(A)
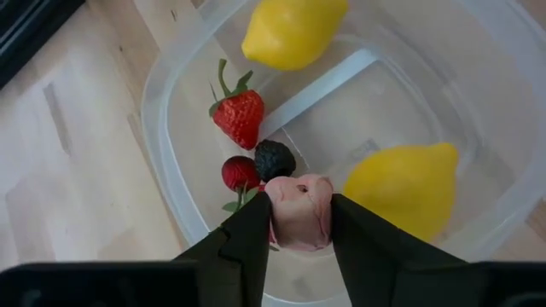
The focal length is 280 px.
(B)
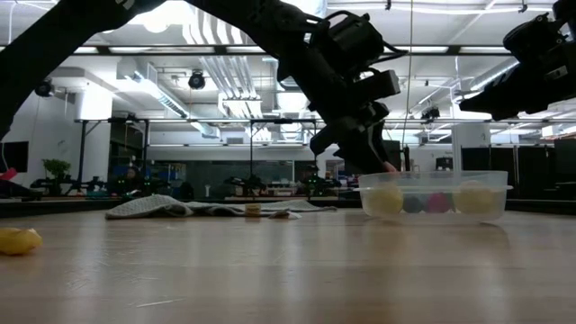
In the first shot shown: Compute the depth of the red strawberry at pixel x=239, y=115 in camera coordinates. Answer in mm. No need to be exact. 161mm
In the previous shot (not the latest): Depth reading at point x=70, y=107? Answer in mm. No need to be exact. 285mm
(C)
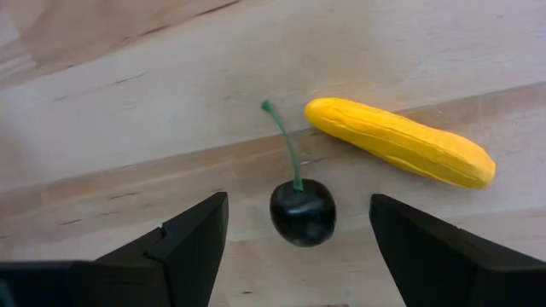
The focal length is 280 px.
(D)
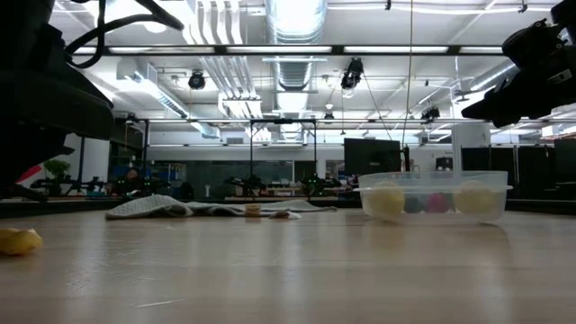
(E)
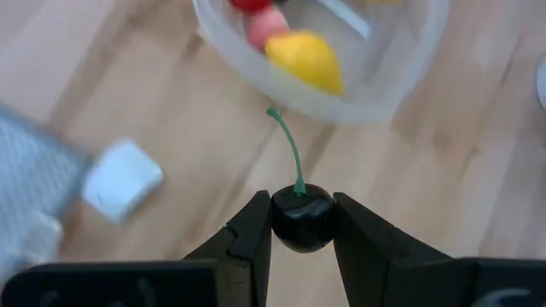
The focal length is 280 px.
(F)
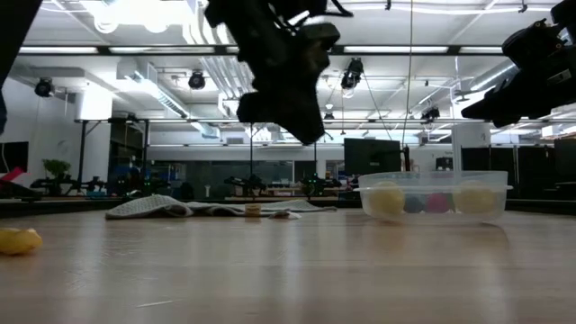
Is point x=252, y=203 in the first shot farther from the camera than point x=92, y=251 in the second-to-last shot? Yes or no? no
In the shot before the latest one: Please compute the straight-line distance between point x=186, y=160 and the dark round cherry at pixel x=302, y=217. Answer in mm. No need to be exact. 182mm
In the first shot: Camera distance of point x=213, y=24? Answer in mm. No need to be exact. 220mm
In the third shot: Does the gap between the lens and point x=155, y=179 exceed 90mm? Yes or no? yes
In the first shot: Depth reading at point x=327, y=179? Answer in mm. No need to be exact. 101mm
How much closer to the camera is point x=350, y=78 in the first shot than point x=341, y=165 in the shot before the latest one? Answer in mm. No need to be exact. 119mm
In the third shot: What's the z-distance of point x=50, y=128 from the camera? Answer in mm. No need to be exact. 151mm
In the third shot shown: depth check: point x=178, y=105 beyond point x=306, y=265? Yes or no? no
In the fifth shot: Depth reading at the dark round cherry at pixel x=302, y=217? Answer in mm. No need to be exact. 94mm
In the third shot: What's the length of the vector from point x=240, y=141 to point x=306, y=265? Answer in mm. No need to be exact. 78mm
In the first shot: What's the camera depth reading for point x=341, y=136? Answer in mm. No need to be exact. 176mm
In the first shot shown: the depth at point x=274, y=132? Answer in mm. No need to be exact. 190mm
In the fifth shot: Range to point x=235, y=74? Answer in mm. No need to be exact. 281mm
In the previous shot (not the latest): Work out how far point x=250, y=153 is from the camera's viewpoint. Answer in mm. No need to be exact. 270mm
